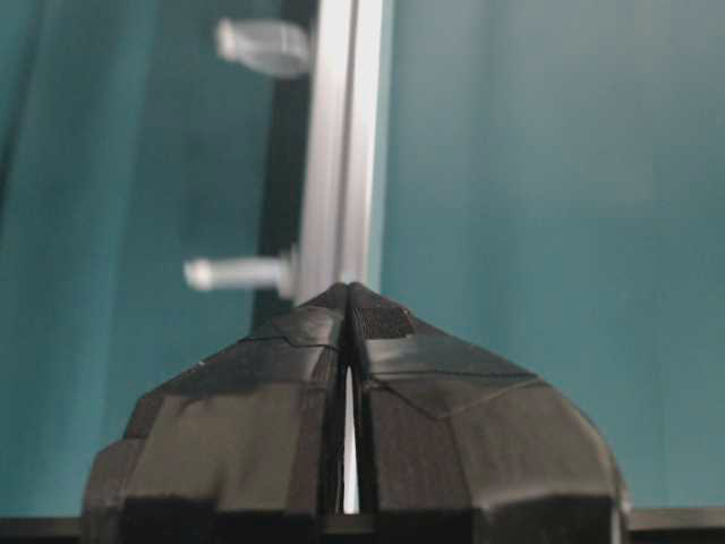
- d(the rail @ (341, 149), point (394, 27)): 91 millimeters
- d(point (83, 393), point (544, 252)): 239 millimeters
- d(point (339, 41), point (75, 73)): 141 millimeters
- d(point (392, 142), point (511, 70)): 76 millimeters
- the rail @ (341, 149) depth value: 343 millimeters
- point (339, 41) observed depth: 361 millimeters
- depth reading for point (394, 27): 389 millimeters
